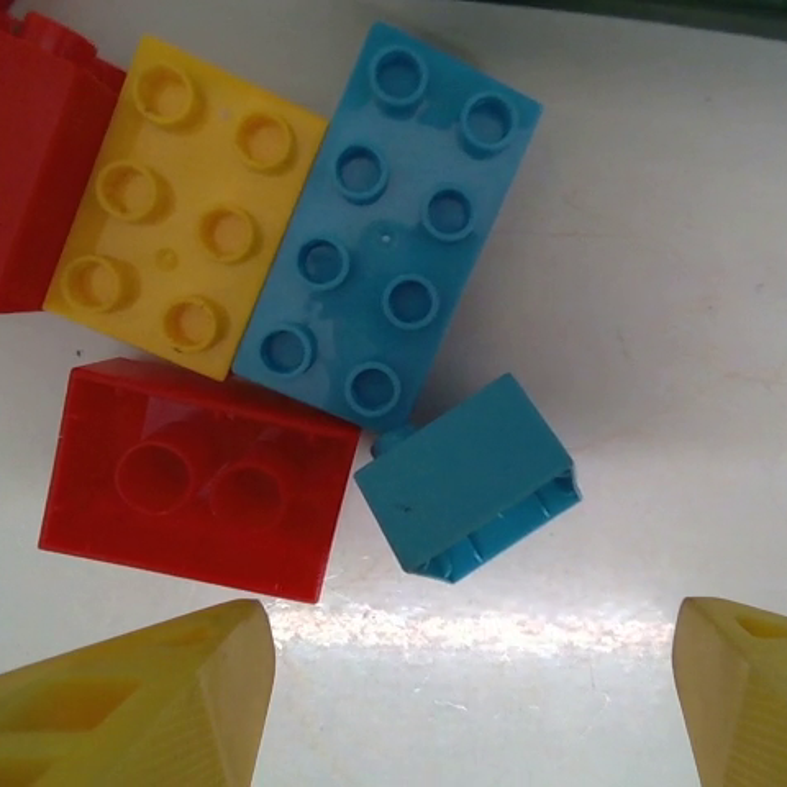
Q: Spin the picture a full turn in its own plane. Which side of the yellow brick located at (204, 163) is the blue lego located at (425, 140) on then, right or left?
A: right
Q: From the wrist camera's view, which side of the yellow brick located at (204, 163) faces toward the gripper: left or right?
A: right
